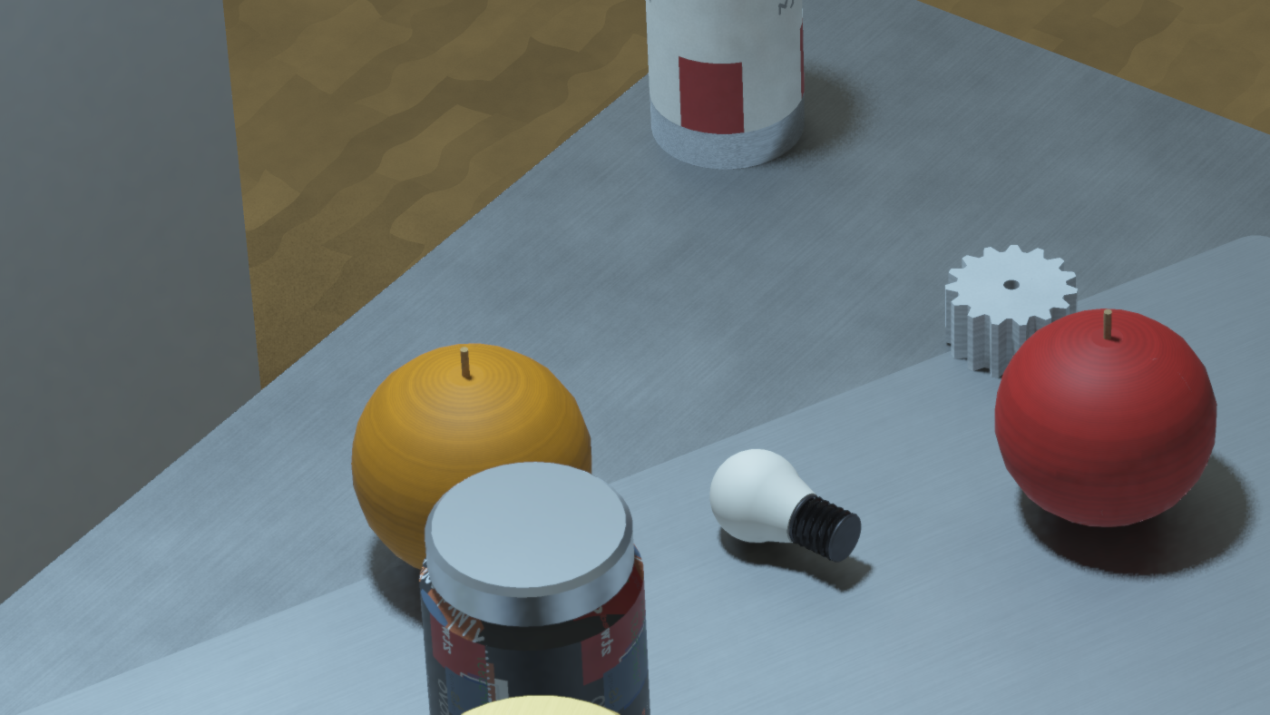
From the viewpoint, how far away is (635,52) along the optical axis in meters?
3.285

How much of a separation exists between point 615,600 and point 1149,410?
209 mm

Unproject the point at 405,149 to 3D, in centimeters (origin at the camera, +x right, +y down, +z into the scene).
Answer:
(-13.1, -11.9, 321.9)

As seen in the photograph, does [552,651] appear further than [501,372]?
No

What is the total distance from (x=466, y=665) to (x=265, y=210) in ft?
5.121

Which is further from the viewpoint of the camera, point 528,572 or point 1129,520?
point 1129,520

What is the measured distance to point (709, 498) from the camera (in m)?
1.786

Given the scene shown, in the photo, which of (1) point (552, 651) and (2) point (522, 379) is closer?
(1) point (552, 651)

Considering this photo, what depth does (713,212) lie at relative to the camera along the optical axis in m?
1.931

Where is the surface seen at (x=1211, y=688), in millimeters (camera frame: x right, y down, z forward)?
(177, 101, 1730)

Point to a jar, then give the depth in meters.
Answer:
[533, 592], 1.614 meters

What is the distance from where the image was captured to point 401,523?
1748 millimetres

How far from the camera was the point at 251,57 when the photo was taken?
3295 millimetres

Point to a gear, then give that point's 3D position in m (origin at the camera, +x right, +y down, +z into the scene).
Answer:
(1004,304), at (0.121, -0.017, 1.847)

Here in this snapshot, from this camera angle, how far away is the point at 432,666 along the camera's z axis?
1653mm

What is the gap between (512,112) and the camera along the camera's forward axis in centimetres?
324.3

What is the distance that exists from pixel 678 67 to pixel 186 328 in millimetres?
476

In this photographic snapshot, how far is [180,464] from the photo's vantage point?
6.020ft

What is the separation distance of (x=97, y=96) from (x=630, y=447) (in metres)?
0.479
